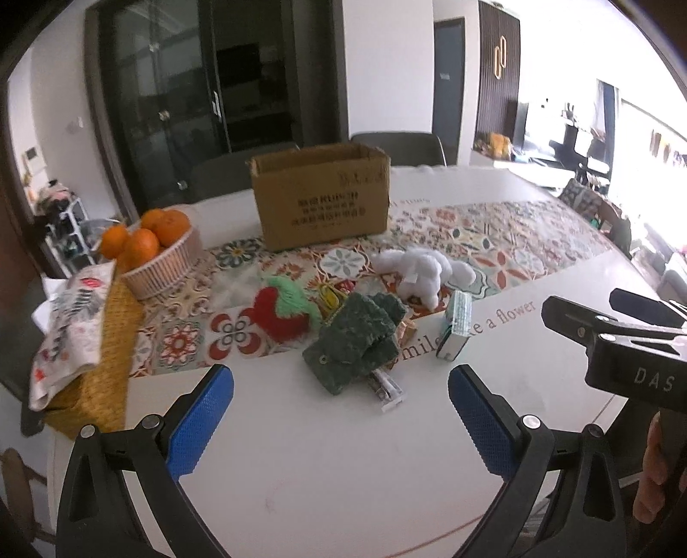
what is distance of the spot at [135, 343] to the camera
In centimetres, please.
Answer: 32.8 centimetres
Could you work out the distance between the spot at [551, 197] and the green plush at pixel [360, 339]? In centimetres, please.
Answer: 95.2 centimetres
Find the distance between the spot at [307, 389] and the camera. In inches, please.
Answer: 11.1 inches
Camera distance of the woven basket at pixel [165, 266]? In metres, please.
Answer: 0.387 metres
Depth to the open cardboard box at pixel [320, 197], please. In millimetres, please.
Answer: 416 millimetres
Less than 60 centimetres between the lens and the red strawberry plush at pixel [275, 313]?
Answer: Yes
